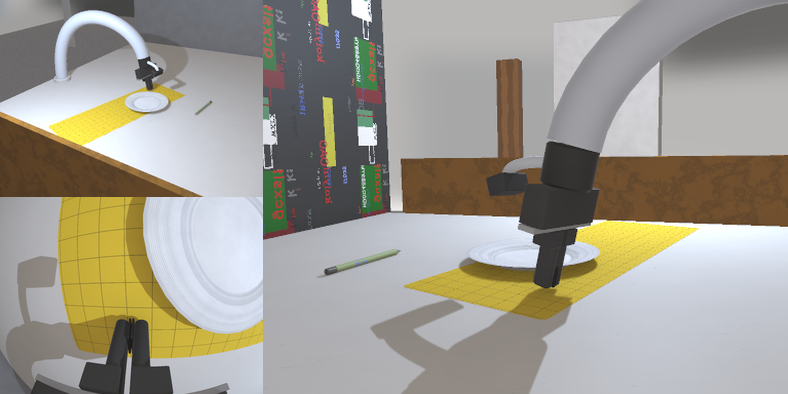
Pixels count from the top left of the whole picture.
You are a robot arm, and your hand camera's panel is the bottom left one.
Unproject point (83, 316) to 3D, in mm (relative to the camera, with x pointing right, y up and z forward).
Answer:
(-54, -24, 128)

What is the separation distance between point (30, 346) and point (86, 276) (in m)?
0.227

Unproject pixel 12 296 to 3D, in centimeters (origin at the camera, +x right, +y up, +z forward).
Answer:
(-22.6, -0.2, 15.1)

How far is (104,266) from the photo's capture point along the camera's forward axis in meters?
0.108

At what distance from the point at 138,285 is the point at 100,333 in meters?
0.071

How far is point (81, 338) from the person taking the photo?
14.0cm

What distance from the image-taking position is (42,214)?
0.332 ft

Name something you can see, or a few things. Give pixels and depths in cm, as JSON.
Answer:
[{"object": "plate", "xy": [218, 257], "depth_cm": 8.4}]

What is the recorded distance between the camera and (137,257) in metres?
0.101

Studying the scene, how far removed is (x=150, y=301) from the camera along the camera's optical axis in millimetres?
111

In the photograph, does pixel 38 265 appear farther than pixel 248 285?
Yes

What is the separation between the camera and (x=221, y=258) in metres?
0.084

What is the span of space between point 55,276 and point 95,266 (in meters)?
0.057

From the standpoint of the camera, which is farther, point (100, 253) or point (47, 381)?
point (100, 253)

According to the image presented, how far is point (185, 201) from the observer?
7.1cm

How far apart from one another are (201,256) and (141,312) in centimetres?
7.6

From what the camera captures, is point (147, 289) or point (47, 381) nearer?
point (47, 381)

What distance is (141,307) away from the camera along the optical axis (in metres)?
0.114
